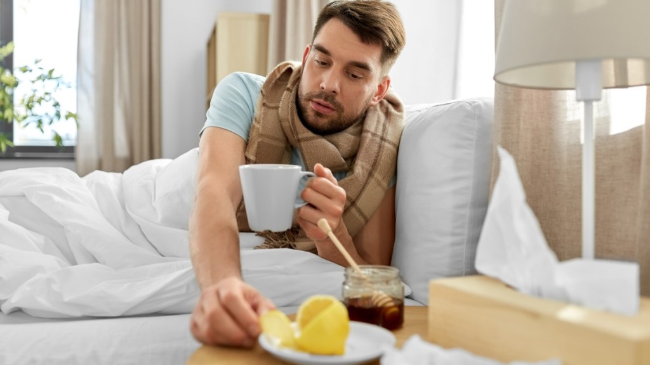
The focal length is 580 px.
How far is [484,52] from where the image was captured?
2816 mm

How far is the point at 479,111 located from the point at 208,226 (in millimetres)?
593

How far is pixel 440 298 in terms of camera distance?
28.7 inches

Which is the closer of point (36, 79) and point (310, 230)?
point (310, 230)

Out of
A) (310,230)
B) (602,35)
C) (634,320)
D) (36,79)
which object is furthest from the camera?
(36,79)

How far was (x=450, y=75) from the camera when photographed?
3.17m

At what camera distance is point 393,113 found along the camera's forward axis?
1.49 m

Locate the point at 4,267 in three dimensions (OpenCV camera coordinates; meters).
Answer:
(-0.65, 0.17, 1.17)

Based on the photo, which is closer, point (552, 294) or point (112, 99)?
point (552, 294)

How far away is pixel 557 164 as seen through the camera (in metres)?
1.05

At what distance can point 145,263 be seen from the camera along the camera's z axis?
1.35 meters

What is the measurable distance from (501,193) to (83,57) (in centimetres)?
392

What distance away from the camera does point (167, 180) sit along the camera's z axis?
1.73 metres

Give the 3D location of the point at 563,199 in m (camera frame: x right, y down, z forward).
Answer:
(0.43, 0.03, 1.04)

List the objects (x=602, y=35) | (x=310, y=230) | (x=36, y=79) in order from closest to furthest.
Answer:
(x=602, y=35) < (x=310, y=230) < (x=36, y=79)

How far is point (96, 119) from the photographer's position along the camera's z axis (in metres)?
4.04

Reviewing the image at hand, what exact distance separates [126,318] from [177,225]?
20.7 inches

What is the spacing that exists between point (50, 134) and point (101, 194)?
2.79 meters

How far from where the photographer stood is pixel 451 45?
317 centimetres

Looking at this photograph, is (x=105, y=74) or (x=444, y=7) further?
(x=105, y=74)

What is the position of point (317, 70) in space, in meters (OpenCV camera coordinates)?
(-0.02, -0.28, 1.44)

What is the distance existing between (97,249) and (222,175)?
363 millimetres

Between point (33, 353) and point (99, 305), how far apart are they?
0.18 m
